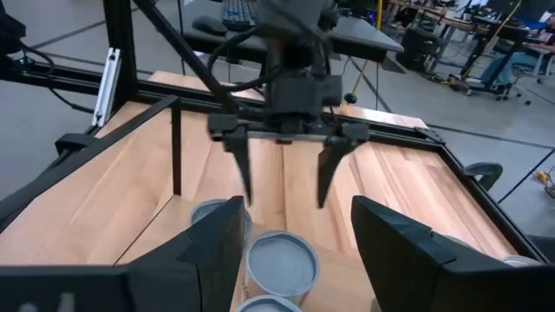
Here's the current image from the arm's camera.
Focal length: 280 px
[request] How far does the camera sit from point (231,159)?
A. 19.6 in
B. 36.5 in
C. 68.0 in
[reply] A
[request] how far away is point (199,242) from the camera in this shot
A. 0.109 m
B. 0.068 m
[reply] B
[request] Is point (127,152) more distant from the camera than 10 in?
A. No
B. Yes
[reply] B
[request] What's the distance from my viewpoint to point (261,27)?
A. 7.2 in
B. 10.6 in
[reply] B
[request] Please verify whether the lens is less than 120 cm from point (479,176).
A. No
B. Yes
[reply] B
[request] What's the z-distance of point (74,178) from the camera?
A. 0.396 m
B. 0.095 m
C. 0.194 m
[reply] A
